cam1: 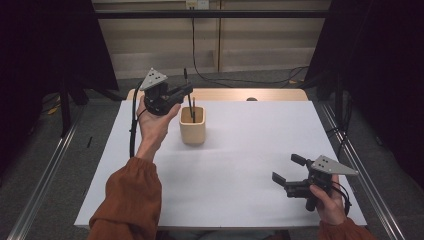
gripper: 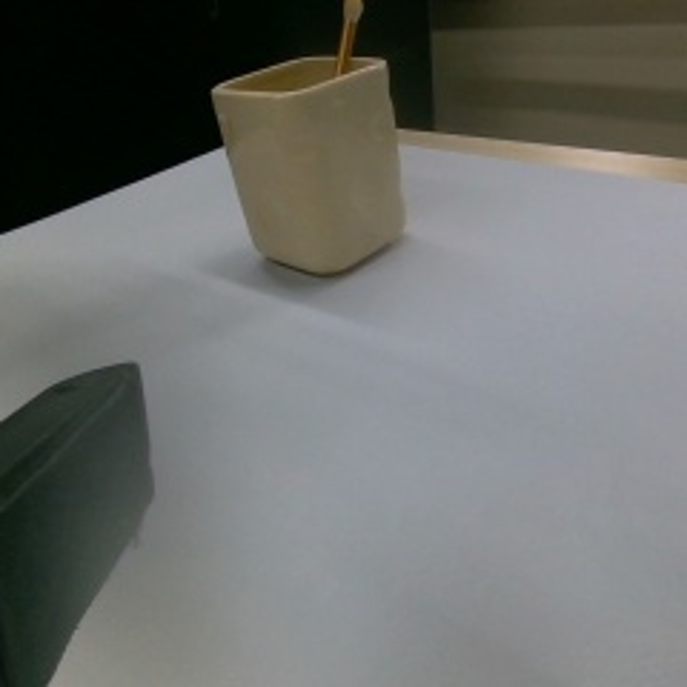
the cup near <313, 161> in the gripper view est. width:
9.9cm
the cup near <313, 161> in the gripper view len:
13.9cm
